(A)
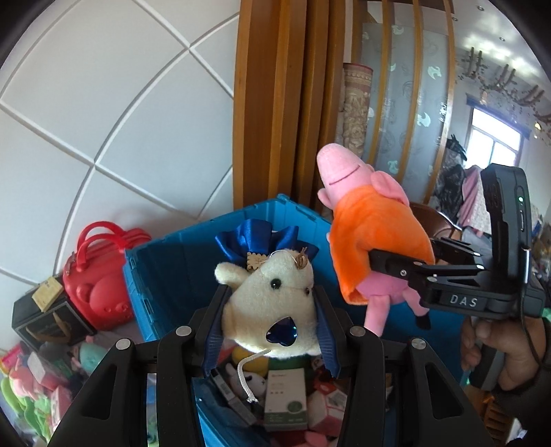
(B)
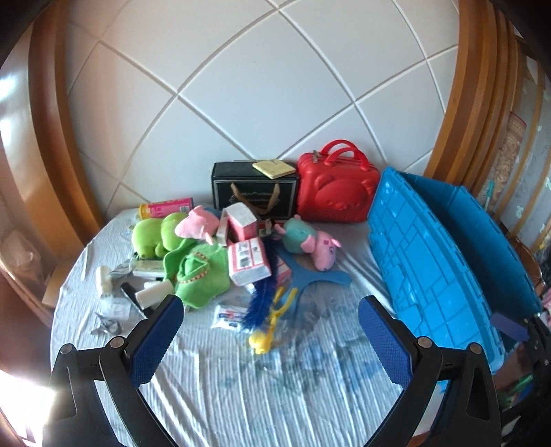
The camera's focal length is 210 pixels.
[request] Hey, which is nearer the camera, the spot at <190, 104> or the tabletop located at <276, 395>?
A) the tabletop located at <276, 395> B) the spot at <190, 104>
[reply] A)
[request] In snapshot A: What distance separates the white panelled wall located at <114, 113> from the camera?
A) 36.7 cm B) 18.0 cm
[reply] A)
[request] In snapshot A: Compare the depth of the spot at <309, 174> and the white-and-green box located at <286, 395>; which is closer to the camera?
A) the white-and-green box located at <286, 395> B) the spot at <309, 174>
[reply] A)
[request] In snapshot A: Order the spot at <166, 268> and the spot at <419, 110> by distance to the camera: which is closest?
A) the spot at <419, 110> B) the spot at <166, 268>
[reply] B)
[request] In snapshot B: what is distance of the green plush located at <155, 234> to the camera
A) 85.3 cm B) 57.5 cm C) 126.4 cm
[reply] B)
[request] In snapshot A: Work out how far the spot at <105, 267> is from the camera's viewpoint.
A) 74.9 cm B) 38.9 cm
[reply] B)
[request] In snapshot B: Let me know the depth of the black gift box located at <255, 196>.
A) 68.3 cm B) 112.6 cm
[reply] A)
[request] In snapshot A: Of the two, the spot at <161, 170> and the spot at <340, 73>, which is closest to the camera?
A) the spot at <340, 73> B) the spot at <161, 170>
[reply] B)
